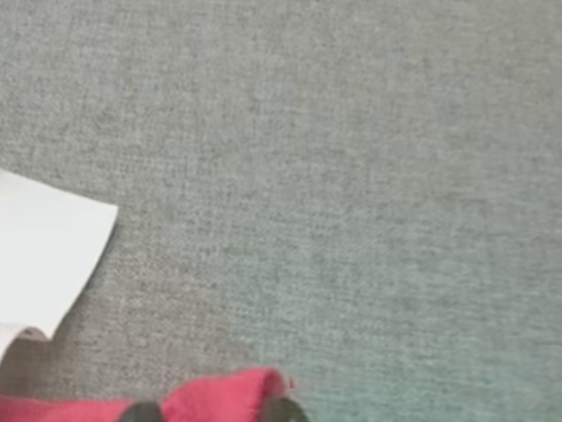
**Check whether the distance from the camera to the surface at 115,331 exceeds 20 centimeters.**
No

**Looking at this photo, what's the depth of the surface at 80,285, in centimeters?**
That's 12.9 centimeters.

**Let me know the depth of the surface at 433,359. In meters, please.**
Close to 0.131 meters.

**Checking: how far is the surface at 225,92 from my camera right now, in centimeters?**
16.6 centimeters or so.

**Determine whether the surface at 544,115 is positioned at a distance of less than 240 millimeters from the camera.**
Yes

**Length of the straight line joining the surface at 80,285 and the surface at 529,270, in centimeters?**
About 9.0 centimeters, straight-line.

